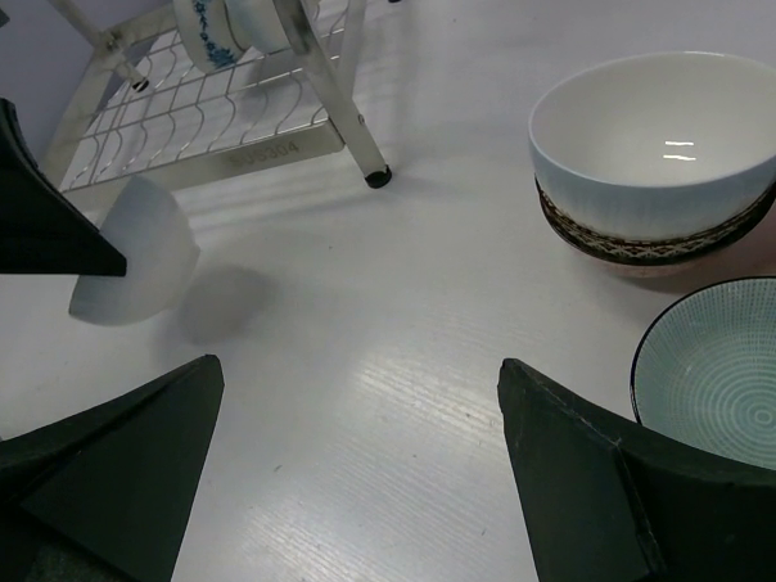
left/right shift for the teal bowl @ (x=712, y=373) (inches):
6.8 to the right
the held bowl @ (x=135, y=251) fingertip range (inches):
10.0
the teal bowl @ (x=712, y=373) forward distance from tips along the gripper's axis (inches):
2.1
